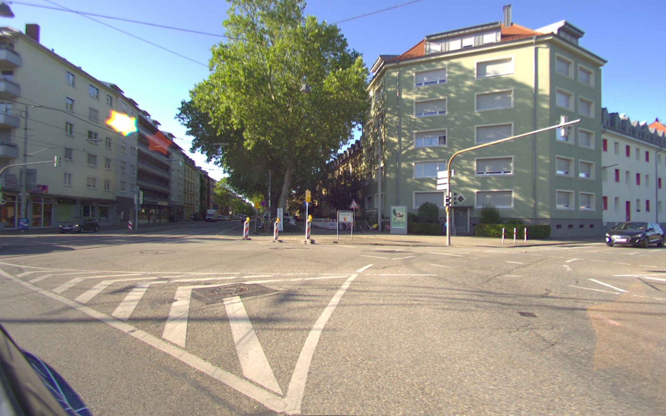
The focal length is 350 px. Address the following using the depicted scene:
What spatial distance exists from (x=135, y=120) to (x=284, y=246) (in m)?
52.0

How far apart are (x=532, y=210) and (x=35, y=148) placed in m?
46.2

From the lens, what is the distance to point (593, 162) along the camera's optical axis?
110 ft

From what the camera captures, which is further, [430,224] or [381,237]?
[430,224]

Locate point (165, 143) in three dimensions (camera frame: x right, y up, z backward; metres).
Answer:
(-32.26, 12.22, -68.78)

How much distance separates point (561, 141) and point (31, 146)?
48.4m

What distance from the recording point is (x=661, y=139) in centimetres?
4537

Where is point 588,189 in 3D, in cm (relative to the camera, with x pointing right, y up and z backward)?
(2429, 158, -3223)

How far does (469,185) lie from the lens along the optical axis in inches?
1246

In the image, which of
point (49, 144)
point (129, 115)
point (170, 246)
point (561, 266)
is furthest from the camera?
point (129, 115)

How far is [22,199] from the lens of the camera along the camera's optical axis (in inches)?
1419

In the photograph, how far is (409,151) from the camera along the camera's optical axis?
33.9m

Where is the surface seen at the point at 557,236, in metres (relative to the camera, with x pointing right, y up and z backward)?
(18.51, -2.35, -27.84)

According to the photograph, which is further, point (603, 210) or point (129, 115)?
point (129, 115)

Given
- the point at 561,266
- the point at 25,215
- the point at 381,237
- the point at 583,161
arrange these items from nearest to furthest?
the point at 561,266 → the point at 381,237 → the point at 25,215 → the point at 583,161

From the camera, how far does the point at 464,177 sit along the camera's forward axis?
31830 mm

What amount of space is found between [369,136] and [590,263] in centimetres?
3415

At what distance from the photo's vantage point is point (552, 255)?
11.4 m

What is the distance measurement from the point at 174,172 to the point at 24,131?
44.5m

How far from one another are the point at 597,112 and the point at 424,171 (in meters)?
17.5

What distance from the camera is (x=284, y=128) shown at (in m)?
30.1

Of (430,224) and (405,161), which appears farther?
(405,161)

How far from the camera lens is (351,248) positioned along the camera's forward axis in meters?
11.4
